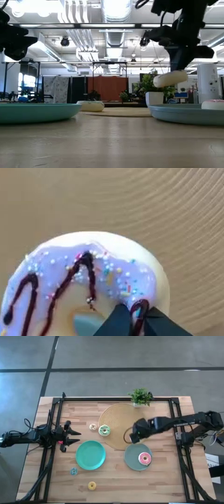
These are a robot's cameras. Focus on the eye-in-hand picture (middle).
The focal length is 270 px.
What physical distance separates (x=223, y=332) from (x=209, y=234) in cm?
7.1

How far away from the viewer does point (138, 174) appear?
0.663ft

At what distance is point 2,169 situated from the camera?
0.713ft

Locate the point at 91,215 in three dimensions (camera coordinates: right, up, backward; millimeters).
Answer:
(-15, 26, -207)

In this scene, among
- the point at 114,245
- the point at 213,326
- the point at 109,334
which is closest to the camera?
the point at 109,334

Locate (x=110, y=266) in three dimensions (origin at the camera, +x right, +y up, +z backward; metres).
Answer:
(-0.001, -0.006, -0.109)

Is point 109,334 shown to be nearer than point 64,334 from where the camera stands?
Yes

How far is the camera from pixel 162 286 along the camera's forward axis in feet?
0.35

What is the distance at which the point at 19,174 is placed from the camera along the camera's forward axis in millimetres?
215

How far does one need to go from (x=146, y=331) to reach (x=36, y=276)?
0.178ft

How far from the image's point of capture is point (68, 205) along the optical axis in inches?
8.25

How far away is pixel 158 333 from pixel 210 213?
0.451ft

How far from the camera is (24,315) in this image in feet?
0.38

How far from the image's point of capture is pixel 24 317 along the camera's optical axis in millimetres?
117

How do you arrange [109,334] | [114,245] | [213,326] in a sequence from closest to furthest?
[109,334] < [114,245] < [213,326]

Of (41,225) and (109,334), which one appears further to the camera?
(41,225)

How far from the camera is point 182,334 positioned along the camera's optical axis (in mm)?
77

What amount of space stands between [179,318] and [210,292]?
0.094 ft

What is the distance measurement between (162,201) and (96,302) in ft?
0.37

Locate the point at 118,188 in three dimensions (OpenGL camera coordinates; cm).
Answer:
(0.5, 4.5, -20.4)

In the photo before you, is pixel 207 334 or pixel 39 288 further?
pixel 207 334

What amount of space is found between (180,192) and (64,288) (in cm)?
12.1

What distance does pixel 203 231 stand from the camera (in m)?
0.20
